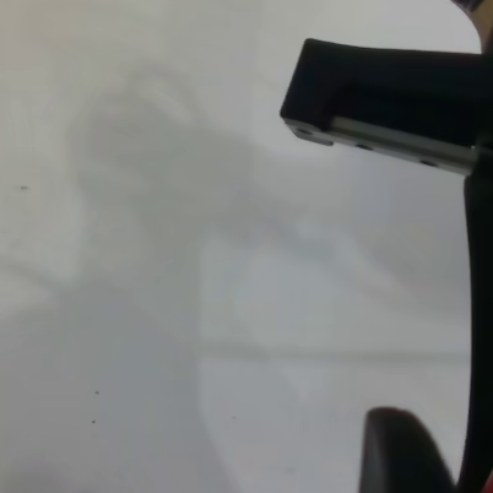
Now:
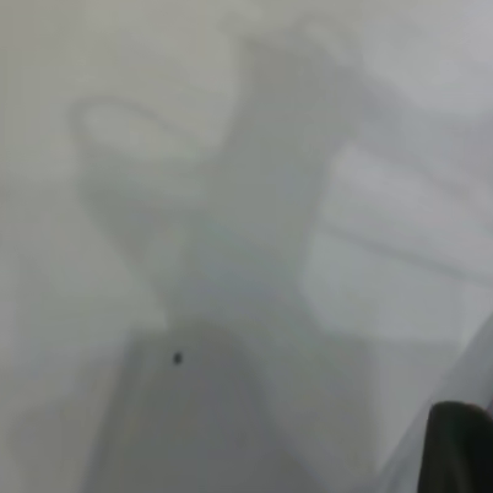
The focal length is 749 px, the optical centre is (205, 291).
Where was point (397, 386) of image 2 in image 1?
[234, 437]
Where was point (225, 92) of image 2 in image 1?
[31, 116]
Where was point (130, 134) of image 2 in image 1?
out of view
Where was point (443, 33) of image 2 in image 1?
[282, 38]
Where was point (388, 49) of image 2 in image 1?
[222, 58]
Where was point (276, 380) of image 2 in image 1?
[93, 450]
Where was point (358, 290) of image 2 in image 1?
[190, 332]
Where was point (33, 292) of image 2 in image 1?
out of view
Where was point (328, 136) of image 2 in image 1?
[155, 160]
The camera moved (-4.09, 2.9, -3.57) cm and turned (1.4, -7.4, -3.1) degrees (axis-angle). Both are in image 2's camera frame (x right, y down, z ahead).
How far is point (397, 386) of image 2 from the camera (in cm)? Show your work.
Same point in image 1: (234, 437)
Lens distortion: small
With the camera's turn undone = (234, 437) rotated by (-1.4, 7.4, 3.1) degrees = (324, 462)
Disparity in y = 462 − 386 = 76 px
Pixels from centre = 462 − 291 = 171 px
Depth = (focal length × move down − pixels from centre × move ahead) ÷ disparity = (749 × 2.9 − 171 × (-3.57)) ÷ 76 = (2172.1 − (-610.47)) ÷ 76 = 2782.57 ÷ 76 = 36.6 cm
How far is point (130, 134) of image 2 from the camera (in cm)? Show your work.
Same point in image 1: out of view, so can't triangulate
Estimated depth ≈ 35.6 cm
